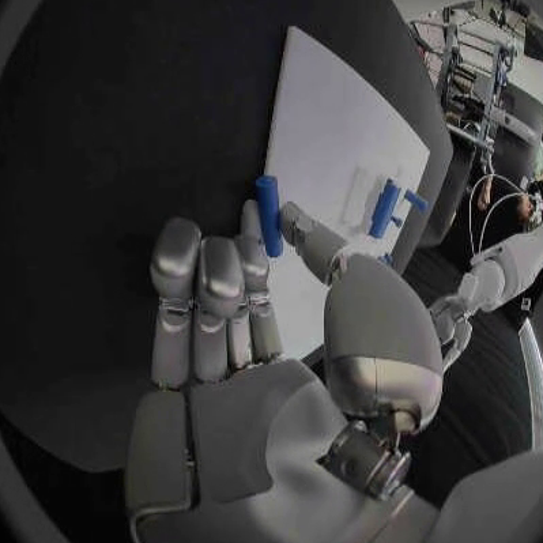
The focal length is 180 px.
Quick check: how far is the spot at pixel (x=177, y=203) from the short blue peg at pixel (x=271, y=215)?
6.1 centimetres
Check which of the spot at pixel (x=383, y=114) and the spot at pixel (x=233, y=157) is farther from the camera.
Probably the spot at pixel (x=383, y=114).
Let me know the depth of the short blue peg at pixel (x=271, y=215).
Maybe 12.2 centimetres.
Tell me which of the spot at pixel (x=334, y=59) and the spot at pixel (x=389, y=123) is more distant from the lens.
It would be the spot at pixel (x=389, y=123).
depth from camera for the spot at pixel (x=177, y=203)
Approximately 10.0 centimetres.
Estimate the real-world distance between the spot at pixel (x=389, y=123) and the spot at pixel (x=334, y=59).
roughly 11.7 centimetres
depth from camera for the spot at pixel (x=232, y=196)
About 11.7 centimetres.
Tell me how far it is between the spot at pixel (x=204, y=221) and the spot at pixel (x=233, y=157).
Estimated: 3.8 centimetres.
